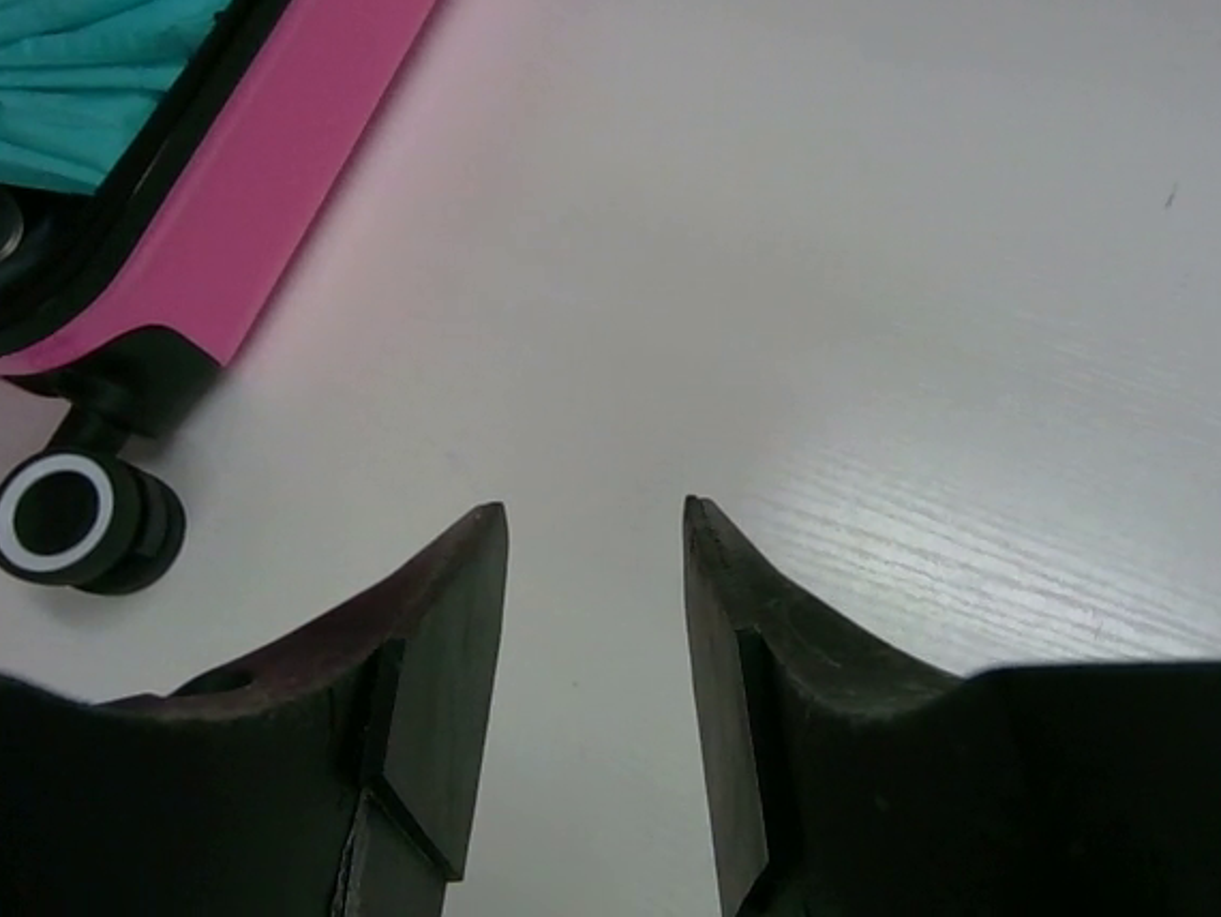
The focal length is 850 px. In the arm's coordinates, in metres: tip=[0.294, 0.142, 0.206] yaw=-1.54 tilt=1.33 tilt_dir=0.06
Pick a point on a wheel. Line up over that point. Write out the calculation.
Wheel: at (78, 519)
Where the gripper would land: (682, 675)
Offset right in the image ≈ -0.225 m
Offset up in the image ≈ 0.057 m
Image right, in the arm's axes = (cos(yaw), sin(yaw)) = (cos(-1.54), sin(-1.54)) = (0.031, -1.000)
Image up, in the arm's axes = (-sin(yaw), cos(yaw)) = (1.000, 0.031)
Move = offset right × image right + offset up × image up = -0.225 × (0.031, -1.000) + 0.057 × (1.000, 0.031) = (0.050, 0.227) m
Target = tip + move = (0.294, 0.142) + (0.050, 0.227) = (0.344, 0.369) m
Length of the move = √(0.050² + 0.227²) = 0.232 m
Lined up before the move (within 0.02 m)? 0.232 ≥ 0.02, so no
